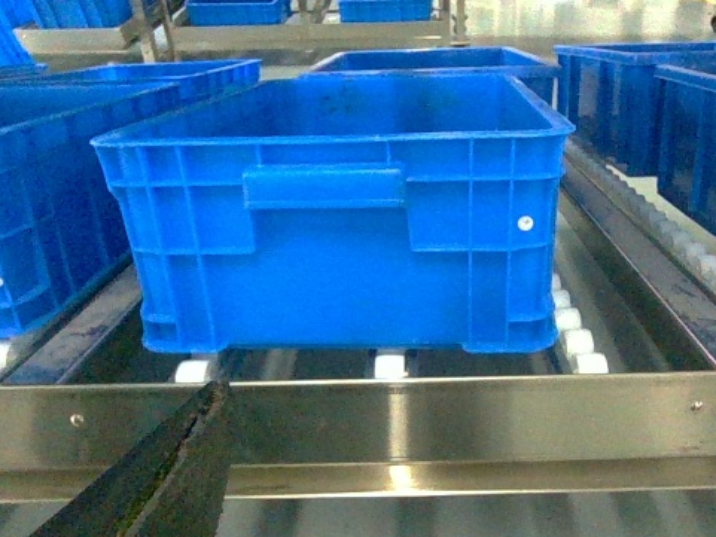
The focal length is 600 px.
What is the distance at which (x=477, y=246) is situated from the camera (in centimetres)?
39.5

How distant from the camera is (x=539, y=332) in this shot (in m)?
0.417

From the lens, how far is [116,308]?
0.500 meters

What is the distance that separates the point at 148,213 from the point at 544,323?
0.933ft

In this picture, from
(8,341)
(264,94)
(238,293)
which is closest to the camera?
(238,293)

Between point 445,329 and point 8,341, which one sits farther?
point 8,341

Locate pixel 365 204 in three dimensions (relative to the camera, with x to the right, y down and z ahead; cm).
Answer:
(0.5, -4.0, 37.6)

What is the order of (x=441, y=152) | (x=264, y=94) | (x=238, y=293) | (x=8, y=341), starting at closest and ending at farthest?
(x=441, y=152), (x=238, y=293), (x=8, y=341), (x=264, y=94)

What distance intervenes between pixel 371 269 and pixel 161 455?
335 mm

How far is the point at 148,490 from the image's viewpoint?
0.076 metres

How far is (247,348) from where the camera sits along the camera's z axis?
45.9cm

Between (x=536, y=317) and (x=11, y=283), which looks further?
(x=11, y=283)

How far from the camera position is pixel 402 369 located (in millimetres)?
434

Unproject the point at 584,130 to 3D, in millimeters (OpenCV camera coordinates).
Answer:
(403, -247, 1023)

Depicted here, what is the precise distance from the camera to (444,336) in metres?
0.431

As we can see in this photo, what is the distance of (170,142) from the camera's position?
392 mm

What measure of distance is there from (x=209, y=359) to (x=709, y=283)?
43.8 centimetres

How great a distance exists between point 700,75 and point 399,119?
360 millimetres

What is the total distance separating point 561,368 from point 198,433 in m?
0.398

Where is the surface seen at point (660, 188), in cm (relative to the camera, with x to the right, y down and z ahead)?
(40.5, -10.8, 76.2)

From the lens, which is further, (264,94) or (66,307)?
(264,94)

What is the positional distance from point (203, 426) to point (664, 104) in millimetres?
793

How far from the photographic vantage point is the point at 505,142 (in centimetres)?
36.6
